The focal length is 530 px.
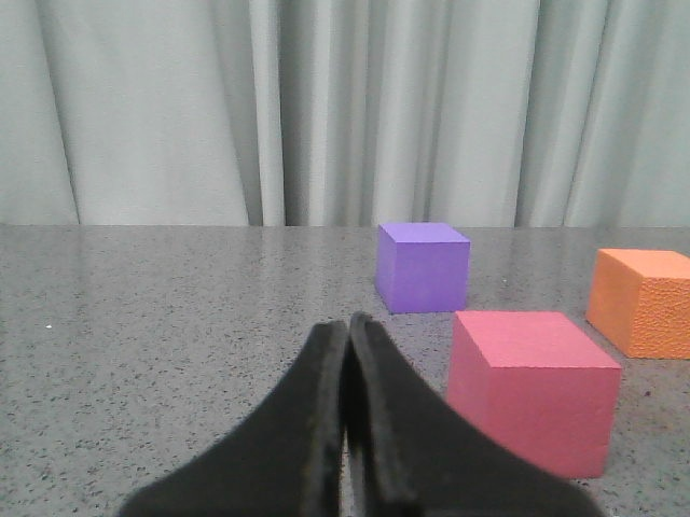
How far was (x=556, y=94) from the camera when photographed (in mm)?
676

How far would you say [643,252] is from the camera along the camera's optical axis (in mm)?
403

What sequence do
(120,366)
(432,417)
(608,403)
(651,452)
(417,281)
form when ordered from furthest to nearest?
(417,281), (120,366), (651,452), (608,403), (432,417)

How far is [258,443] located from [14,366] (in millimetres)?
324

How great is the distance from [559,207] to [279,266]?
0.409m

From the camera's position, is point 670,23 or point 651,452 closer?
point 651,452

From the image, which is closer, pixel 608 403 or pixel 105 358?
pixel 608 403

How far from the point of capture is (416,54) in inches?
24.79

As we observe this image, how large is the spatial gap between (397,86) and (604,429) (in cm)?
48.1

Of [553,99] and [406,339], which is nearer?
[406,339]

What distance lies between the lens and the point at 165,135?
624mm

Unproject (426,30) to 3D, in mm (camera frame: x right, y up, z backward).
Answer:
(96, 243, -633)

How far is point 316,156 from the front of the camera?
65.9 cm

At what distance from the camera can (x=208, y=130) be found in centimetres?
62.5

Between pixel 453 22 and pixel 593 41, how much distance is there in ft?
0.570

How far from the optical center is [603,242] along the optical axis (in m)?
0.649

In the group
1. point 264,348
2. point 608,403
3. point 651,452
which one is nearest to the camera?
point 608,403

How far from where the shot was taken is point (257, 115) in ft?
2.077

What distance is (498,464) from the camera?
65 millimetres

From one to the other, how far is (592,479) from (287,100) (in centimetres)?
52.4

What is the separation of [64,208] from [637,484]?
0.623 meters

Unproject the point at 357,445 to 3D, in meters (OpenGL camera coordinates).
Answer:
(0.002, -0.038, -0.096)

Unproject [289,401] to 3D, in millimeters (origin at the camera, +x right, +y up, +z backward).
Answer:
(-9, -26, -82)
